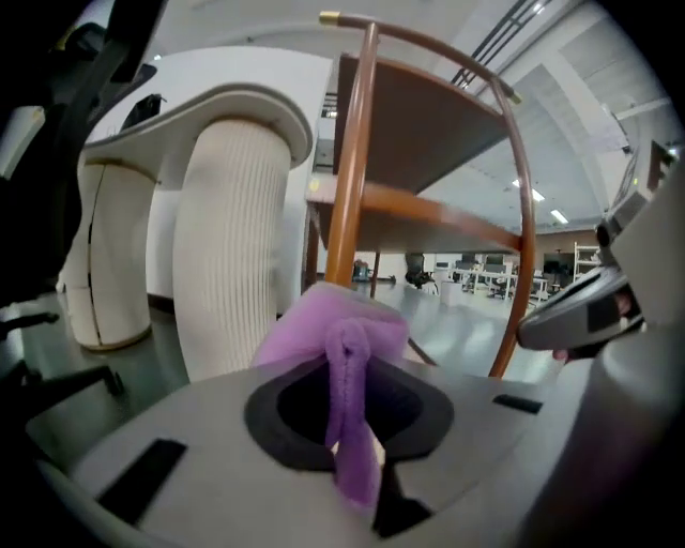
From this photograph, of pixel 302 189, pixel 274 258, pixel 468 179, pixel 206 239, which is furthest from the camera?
pixel 468 179

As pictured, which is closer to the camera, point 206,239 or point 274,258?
point 206,239

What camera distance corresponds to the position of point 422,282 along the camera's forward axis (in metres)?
2.975

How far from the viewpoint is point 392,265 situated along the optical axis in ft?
11.548

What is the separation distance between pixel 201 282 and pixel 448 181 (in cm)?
437.6

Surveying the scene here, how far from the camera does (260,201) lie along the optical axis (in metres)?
0.319

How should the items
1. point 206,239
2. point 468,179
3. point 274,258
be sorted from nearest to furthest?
point 206,239 < point 274,258 < point 468,179

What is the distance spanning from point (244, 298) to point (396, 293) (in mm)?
2057

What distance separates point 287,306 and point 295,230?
1.226ft

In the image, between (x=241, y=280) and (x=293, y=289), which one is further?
(x=293, y=289)

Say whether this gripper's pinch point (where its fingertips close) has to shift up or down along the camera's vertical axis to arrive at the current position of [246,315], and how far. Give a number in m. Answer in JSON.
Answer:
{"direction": "down", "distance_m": 0.040}

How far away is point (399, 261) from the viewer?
351.8cm

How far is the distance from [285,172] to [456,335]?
1.195 m

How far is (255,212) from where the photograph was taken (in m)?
0.314

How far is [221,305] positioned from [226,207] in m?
0.200

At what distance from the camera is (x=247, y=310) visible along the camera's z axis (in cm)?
33.2

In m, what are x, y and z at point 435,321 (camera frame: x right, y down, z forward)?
(0.705, 0.362, 1.114)

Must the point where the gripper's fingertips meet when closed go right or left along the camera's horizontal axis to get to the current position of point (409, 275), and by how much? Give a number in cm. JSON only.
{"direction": "right", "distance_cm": 140.8}

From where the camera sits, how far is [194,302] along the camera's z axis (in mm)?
262

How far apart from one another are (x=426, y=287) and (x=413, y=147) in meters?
3.169

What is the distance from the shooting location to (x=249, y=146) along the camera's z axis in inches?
10.25

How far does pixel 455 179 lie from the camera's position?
2.823 m

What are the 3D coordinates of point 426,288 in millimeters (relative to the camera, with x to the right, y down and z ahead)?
(1657, 278, 2992)

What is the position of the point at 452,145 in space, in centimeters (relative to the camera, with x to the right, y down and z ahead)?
(21.0, -25.0, 22.5)

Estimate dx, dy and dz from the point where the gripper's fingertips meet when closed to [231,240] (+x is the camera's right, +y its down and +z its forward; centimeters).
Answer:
(-23.3, -12.3, 17.5)

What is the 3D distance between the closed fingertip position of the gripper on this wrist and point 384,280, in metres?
3.519

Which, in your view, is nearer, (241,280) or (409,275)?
(241,280)
